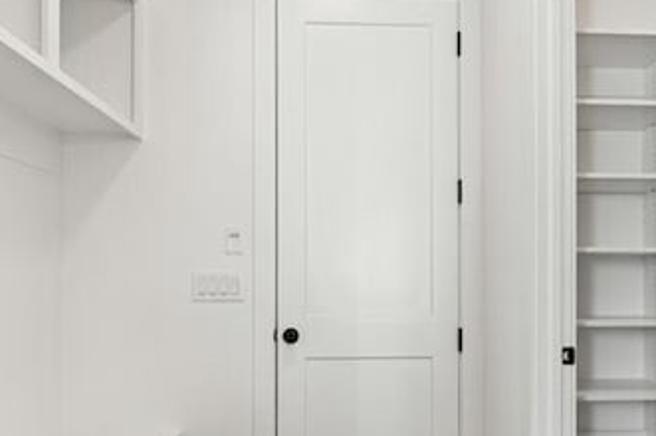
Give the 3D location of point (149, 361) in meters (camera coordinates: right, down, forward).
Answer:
(-0.75, 0.62, 2.56)

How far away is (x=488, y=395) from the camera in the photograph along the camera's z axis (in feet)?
7.72

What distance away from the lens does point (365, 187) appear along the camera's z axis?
2.63m

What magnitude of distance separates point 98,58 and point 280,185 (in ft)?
2.69

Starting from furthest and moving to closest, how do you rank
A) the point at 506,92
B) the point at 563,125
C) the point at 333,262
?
the point at 333,262, the point at 506,92, the point at 563,125

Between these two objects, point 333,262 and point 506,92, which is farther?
point 333,262

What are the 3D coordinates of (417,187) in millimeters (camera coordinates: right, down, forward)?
(392, -125, 2624)

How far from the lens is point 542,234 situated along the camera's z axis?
69.2 inches

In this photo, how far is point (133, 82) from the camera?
104 inches

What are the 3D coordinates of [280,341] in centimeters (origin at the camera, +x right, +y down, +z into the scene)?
(-20, 54, 256)

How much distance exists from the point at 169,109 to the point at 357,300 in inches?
44.7

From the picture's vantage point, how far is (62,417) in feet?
8.22

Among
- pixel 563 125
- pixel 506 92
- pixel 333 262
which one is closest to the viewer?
pixel 563 125

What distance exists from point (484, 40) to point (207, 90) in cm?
119

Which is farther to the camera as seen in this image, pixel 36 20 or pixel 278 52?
pixel 278 52

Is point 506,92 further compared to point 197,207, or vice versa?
point 197,207

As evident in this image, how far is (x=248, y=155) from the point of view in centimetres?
266

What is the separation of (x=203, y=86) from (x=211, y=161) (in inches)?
12.6

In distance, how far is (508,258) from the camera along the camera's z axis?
6.81ft

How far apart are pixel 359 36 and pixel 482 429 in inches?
69.6

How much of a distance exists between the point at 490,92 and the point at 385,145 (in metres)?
0.49

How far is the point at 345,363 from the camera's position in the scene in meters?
2.55

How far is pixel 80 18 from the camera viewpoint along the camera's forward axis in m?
2.23
